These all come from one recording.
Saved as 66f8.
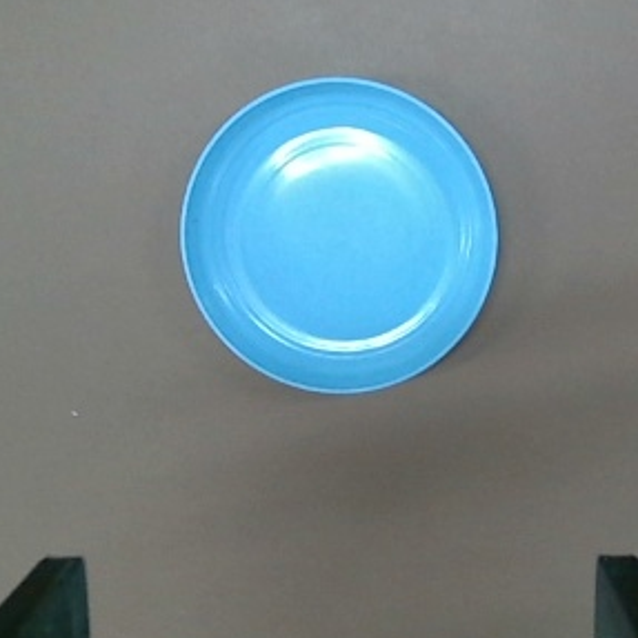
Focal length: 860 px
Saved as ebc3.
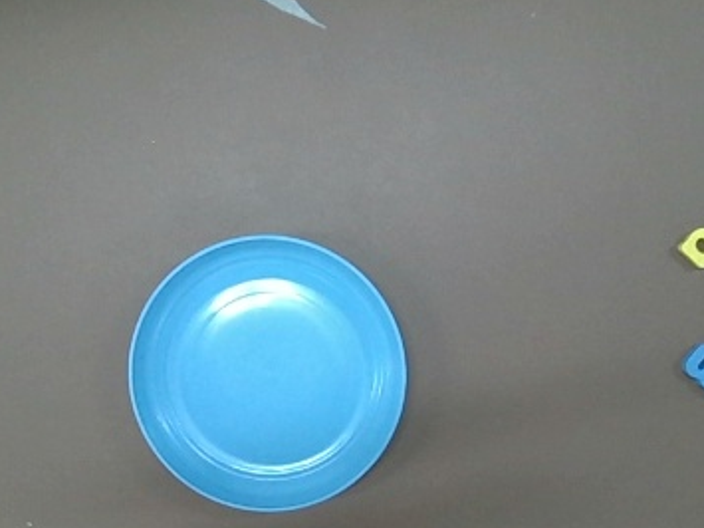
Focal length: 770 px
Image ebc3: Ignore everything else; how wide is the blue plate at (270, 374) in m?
0.198 metres
